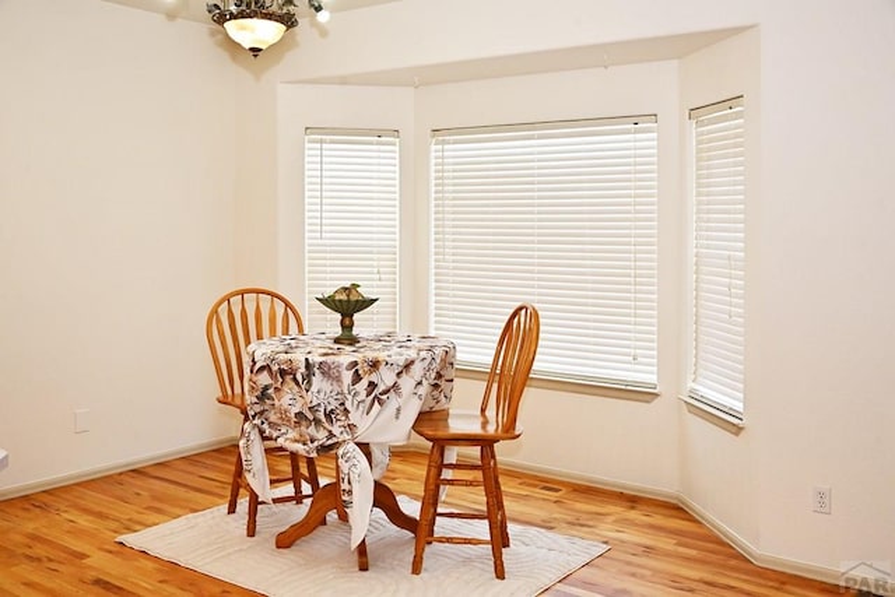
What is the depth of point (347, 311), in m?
3.574
